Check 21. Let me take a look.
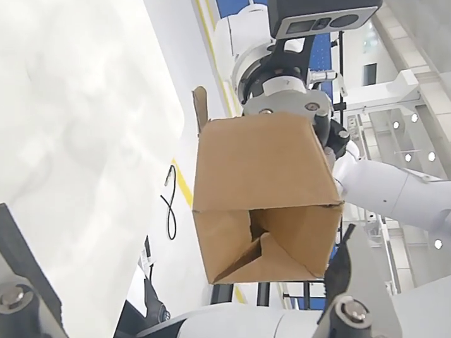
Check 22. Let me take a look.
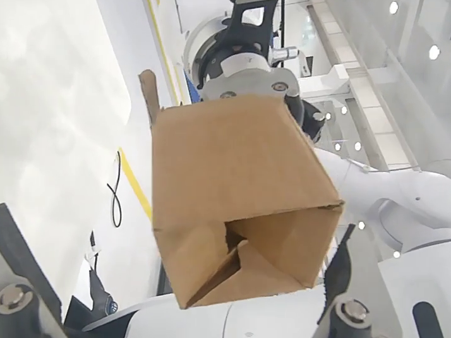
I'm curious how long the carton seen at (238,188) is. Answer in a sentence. From one end to the other, the carton seen at (238,188) is roughly 0.120 m.
